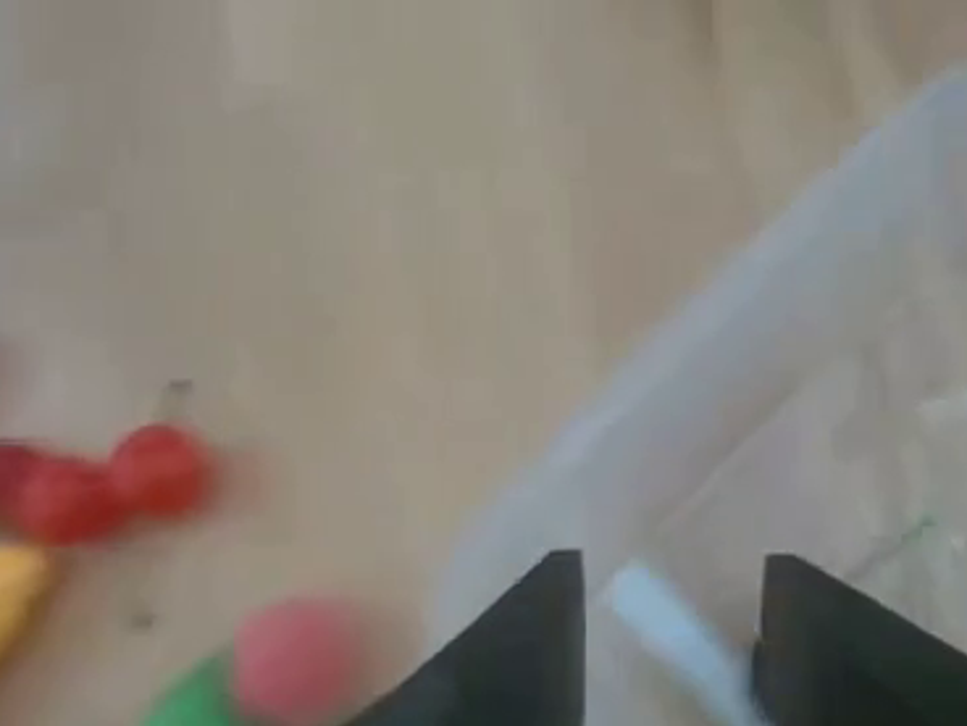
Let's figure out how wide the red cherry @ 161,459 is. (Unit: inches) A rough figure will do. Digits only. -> 1
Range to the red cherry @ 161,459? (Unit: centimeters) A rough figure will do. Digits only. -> 22
